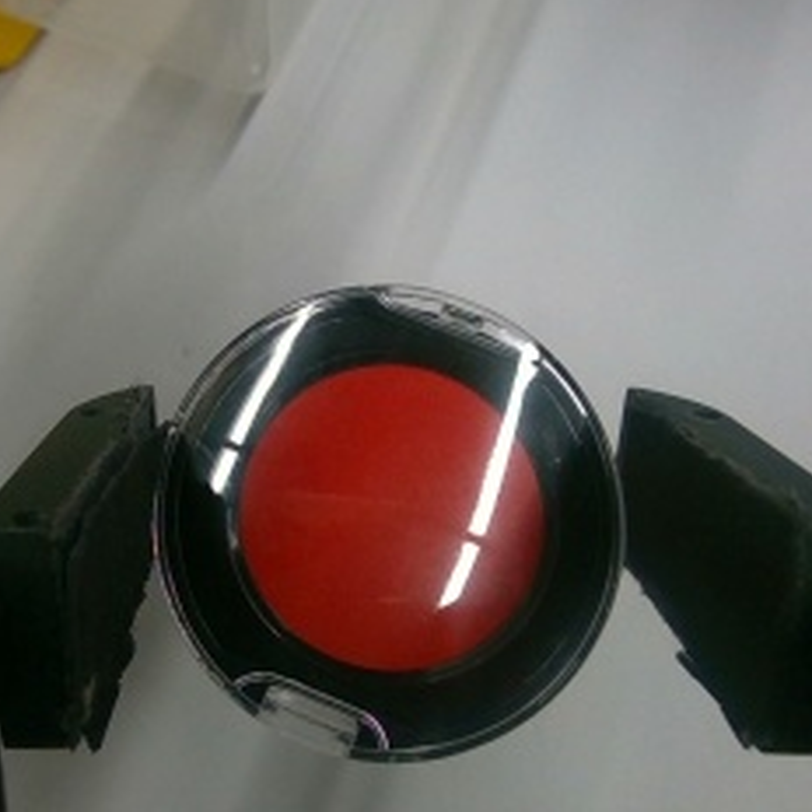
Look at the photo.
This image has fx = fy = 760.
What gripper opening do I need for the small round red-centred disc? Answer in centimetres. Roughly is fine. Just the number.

3

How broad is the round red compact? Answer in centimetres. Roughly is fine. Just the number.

5

